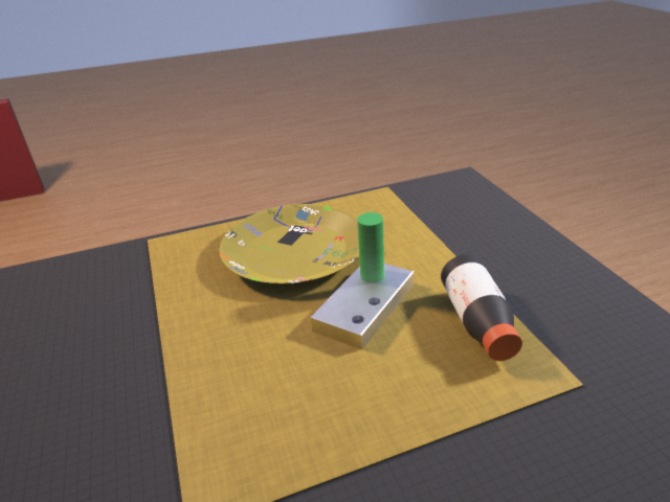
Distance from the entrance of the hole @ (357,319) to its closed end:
0.2 inches
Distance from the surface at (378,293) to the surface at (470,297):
3.6 inches
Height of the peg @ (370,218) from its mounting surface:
2.6 inches
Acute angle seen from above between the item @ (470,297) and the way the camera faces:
5°
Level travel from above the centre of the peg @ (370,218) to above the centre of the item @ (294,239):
4.5 inches
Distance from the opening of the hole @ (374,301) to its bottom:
0.3 inches
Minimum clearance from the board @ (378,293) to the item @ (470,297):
1.2 inches
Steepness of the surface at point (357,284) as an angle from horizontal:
1°
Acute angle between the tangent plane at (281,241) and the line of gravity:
90°
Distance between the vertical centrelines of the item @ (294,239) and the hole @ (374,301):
5.8 inches
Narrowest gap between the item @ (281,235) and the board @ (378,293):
0.4 inches
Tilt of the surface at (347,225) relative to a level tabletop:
29°
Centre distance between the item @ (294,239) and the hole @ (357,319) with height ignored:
6.3 inches
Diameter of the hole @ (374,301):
0.5 inches
